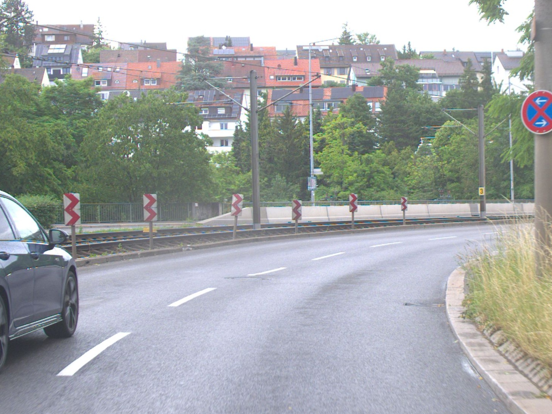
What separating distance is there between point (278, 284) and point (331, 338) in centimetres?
718

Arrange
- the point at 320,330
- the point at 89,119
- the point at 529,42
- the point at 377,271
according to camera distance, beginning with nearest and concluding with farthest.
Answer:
the point at 320,330 → the point at 377,271 → the point at 529,42 → the point at 89,119

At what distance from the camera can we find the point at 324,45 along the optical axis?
258ft

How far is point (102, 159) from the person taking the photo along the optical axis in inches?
2822

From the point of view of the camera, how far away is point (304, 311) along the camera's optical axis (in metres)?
15.8

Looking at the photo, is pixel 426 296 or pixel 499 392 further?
pixel 426 296

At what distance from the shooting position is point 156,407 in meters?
8.68

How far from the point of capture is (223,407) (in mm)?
8722

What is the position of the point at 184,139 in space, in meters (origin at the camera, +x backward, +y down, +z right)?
(-70.62, -3.66, -4.95)

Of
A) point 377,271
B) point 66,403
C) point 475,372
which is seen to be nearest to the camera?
point 66,403

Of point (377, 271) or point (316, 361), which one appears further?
point (377, 271)

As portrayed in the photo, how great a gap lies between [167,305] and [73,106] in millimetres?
61699

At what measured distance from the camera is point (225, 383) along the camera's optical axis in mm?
9830

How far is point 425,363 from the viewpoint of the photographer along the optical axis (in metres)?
11.0

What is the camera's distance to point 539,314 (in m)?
10.9

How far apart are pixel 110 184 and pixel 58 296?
2208 inches

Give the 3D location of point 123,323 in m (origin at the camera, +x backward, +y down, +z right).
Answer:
(-14.01, 1.24, -1.64)

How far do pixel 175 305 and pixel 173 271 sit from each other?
6.48 meters

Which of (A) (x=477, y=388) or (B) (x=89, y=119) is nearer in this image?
(A) (x=477, y=388)

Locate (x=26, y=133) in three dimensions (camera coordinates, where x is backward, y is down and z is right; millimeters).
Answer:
(-58790, -3298, -11292)

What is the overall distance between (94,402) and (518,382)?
10.1ft

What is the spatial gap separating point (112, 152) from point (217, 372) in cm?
5715

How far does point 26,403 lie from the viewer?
28.9 ft
